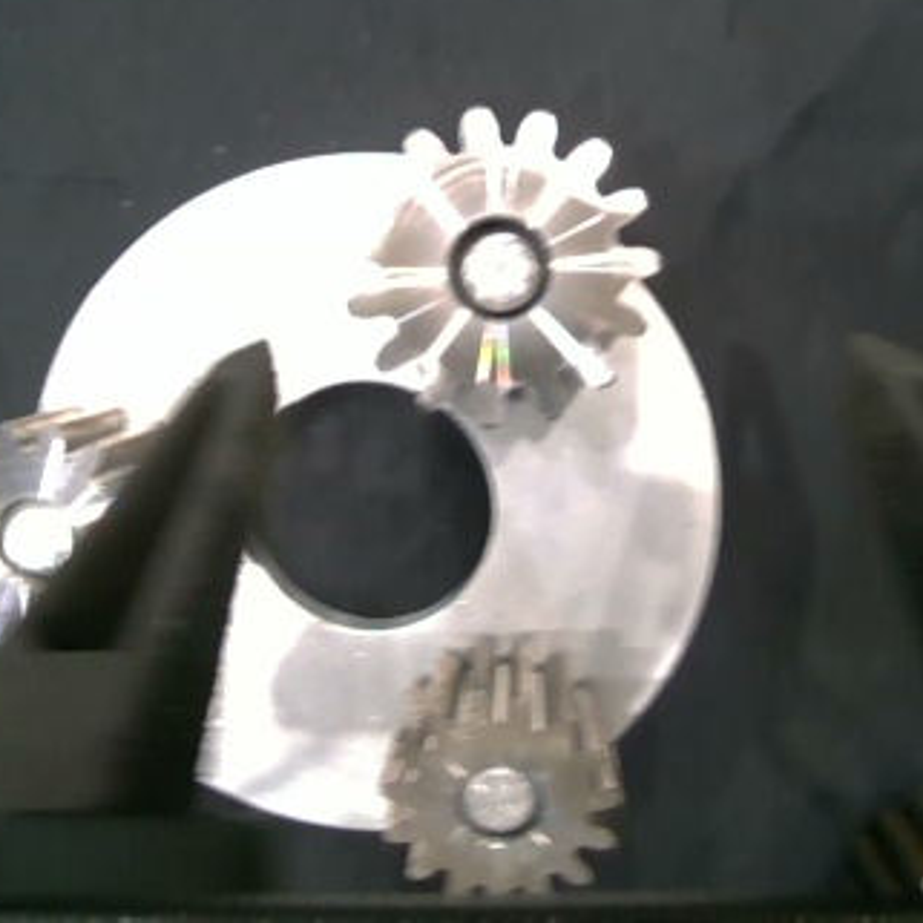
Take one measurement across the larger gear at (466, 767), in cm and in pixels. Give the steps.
True size ≈ 3.9 cm
Opposite edges: (383, 767), (616, 767)
Size in pixels = 616 - 383 = 233 px
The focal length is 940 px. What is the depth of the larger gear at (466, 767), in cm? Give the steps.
Distance from the camera = focal length · true size / size in pixels = 940 · 3.9 / 233 = 15.7 cm
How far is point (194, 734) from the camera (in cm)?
8.1
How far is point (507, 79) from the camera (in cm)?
17.9
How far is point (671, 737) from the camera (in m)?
0.193
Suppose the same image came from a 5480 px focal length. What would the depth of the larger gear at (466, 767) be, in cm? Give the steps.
Distance from the camera = focal length · true size / size in pixels = 5480 · 3.9 / 233 = 91.7 cm
